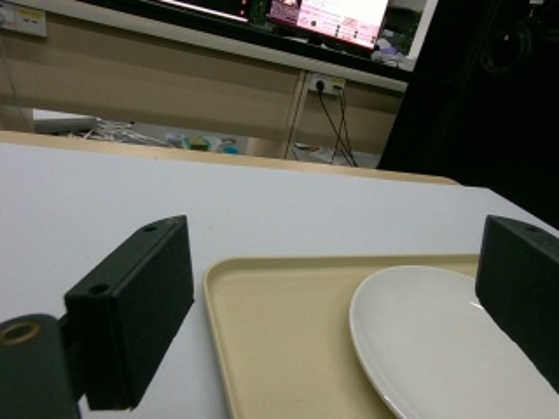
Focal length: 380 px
Checking: how far is the tray at [276, 341] from my camera right now?

approximately 0.256 metres

What is the Euclidean distance between pixel [392, 102] and pixel [27, 180]?

approximately 1.648 metres

